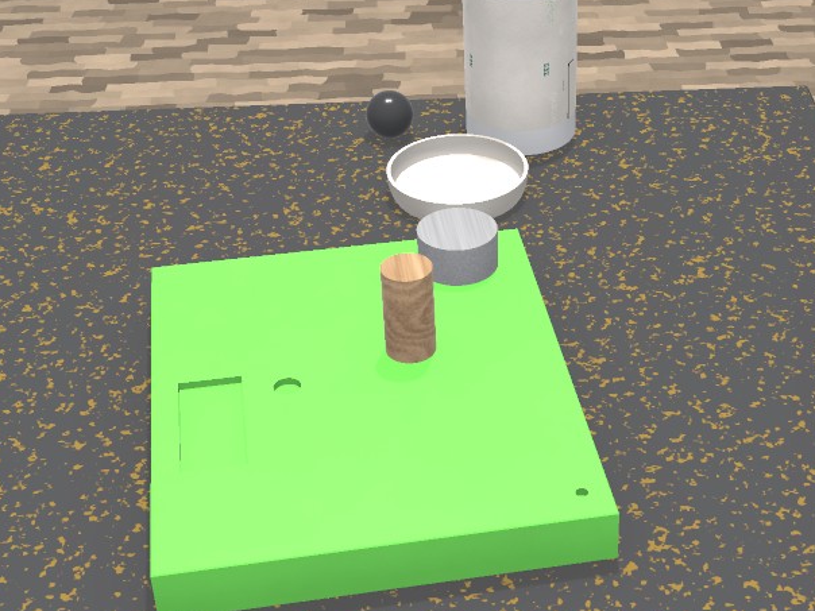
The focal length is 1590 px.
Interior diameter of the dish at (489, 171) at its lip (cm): 7.0
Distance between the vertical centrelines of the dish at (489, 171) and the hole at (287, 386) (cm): 20.9
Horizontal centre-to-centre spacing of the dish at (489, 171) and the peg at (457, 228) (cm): 10.6
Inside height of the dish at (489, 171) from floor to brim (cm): 1.1
